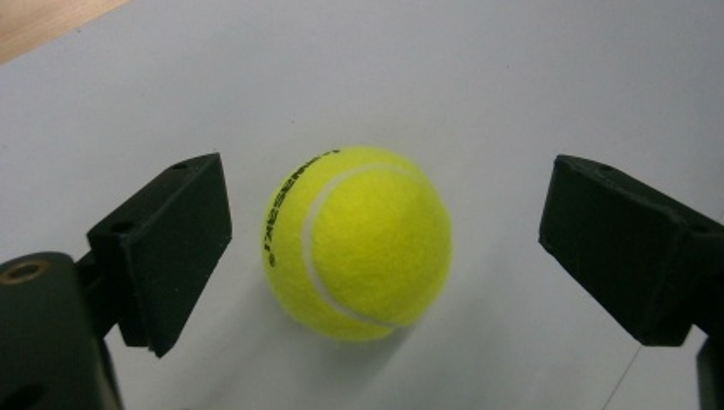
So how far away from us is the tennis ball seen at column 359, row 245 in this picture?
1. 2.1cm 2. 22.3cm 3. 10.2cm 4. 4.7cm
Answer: 3
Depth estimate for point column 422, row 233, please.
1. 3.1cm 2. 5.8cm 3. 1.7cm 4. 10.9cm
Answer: 4
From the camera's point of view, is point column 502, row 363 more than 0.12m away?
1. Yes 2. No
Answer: 1
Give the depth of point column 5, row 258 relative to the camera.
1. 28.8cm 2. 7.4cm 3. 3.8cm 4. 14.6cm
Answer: 4
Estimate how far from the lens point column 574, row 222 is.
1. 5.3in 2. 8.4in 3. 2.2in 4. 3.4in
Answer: 4
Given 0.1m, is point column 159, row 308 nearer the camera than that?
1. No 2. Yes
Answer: 2
